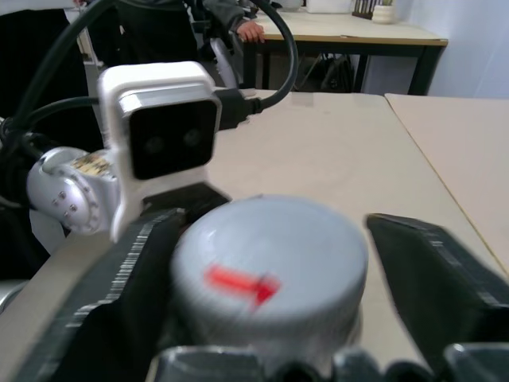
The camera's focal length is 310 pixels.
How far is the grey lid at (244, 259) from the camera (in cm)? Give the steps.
Real size ≈ 4.7 cm
Opposite edges: (173, 262), (367, 254)
Apparent size = √((367 − 173)² + (262 − 254)²) = 194 px
Distance = focal length × real size / apparent size = 310 × 4.7 / 194 = 7.5 cm
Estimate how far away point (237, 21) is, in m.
1.097
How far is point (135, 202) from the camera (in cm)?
15.8
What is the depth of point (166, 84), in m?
0.130
